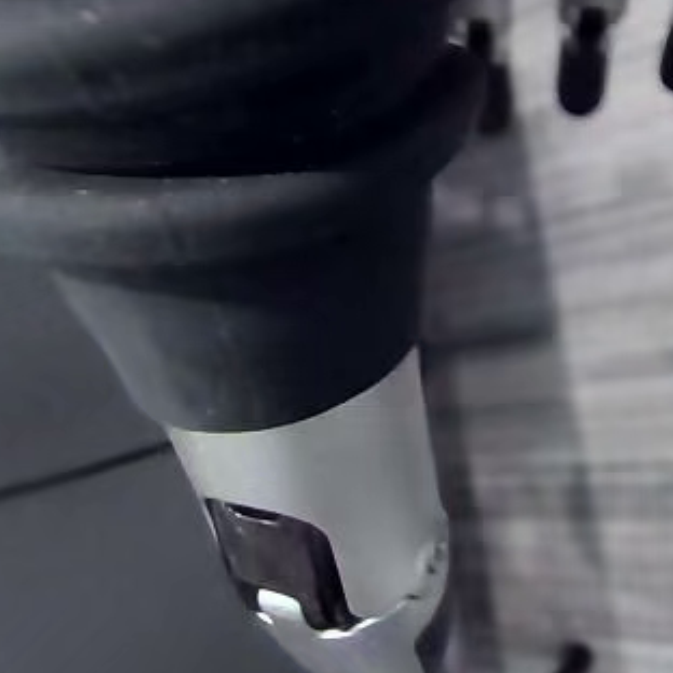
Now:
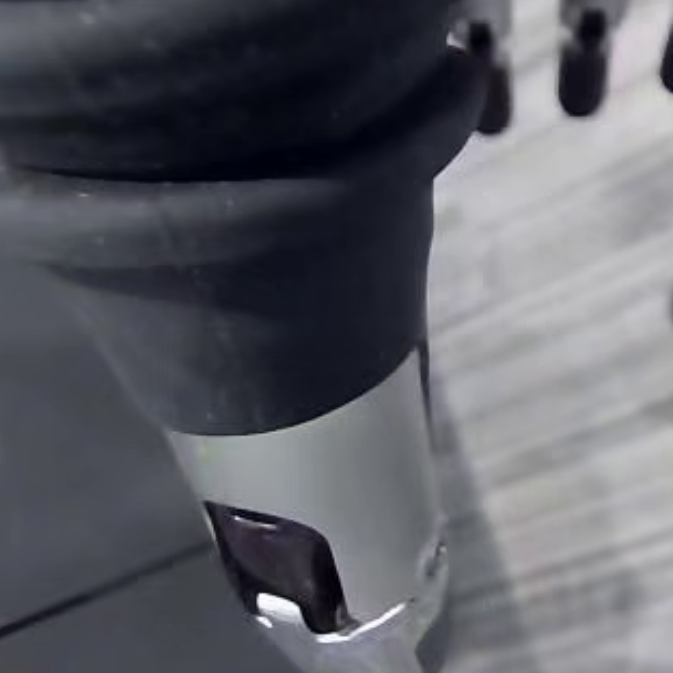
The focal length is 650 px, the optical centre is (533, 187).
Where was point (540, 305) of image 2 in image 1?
[653, 219]
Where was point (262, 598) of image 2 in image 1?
on the gripper
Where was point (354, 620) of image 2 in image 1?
on the gripper
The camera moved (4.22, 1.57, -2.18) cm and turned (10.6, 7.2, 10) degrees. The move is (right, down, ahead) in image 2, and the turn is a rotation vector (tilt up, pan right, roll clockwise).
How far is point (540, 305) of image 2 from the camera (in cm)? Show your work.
In image 1: (653, 219)
Lens distortion: small
Corrected for the turn = (653, 219) rotated by (-10.6, -7.2, -10) degrees = (586, 325)
Disparity in x = 586 - 540 = 46 px
Pixels from centre = 586 - 533 = 53 px
Depth = (focal length * move right - pixels from centre * move ahead) / disparity = (650 * 4.22 - 53 * (-2.18)) / 46 = (2743 - (-115.54)) / 46 = 2858.54 / 46 = 62.1 cm
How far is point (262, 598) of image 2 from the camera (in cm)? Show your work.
In image 1: it moves with the camera, so can't triangulate
Estimated depth ≈ 8.4 cm
